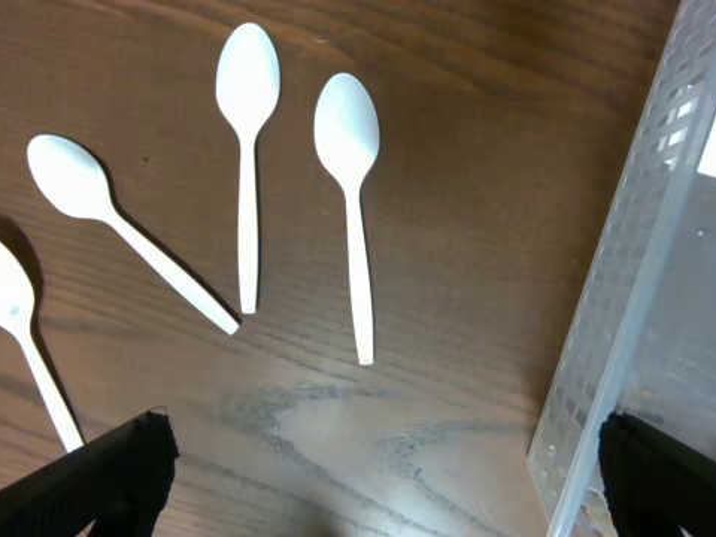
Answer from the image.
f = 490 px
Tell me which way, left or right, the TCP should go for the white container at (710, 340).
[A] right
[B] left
[A]
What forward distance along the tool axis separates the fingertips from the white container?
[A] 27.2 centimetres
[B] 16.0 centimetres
[B]
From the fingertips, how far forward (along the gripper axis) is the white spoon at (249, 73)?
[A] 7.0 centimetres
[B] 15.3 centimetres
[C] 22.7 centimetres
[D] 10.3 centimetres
[C]
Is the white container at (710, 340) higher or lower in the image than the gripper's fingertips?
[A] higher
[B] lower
[A]
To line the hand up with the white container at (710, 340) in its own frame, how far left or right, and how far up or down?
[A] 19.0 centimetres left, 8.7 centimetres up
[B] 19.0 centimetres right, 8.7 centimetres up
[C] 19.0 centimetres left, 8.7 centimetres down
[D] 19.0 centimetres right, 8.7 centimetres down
[D]
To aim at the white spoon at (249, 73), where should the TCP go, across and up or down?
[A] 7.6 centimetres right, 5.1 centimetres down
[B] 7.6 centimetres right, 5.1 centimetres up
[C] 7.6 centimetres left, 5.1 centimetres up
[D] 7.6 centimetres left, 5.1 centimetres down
[C]
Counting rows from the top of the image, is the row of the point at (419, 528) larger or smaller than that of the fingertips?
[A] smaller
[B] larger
[B]
